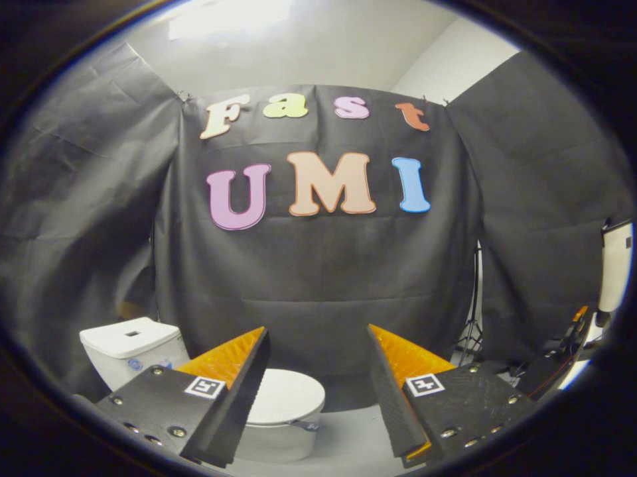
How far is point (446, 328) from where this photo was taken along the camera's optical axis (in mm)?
803

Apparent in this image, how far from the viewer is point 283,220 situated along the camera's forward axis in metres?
0.84

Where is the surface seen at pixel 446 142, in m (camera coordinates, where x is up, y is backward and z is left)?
(0.625, -0.953, -0.709)

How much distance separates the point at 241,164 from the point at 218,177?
0.12 meters

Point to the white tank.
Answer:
(130, 345)

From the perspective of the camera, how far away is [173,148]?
33.29 inches

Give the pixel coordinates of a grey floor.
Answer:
(348, 440)

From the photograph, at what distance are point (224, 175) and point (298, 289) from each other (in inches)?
25.48

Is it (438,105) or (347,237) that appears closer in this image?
(347,237)

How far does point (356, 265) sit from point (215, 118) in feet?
3.72

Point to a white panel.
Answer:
(616, 265)

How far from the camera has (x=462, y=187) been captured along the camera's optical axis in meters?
0.90

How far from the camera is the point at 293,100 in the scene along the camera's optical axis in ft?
3.12

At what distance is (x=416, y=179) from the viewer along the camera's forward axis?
88.4cm

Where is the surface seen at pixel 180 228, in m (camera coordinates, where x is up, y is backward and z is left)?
(0.059, -0.833, 0.618)

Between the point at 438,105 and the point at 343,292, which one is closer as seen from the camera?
the point at 343,292

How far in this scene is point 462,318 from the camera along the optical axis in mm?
821

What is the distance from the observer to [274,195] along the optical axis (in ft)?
2.81

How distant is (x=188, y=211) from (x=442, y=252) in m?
1.13

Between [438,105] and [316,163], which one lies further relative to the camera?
[438,105]
